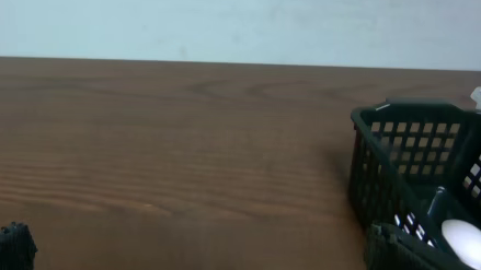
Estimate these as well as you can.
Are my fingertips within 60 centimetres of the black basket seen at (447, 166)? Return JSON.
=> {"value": true}
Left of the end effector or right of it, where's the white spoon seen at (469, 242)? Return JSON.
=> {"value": "right"}
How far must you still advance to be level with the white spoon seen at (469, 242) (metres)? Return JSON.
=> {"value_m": 0.131}
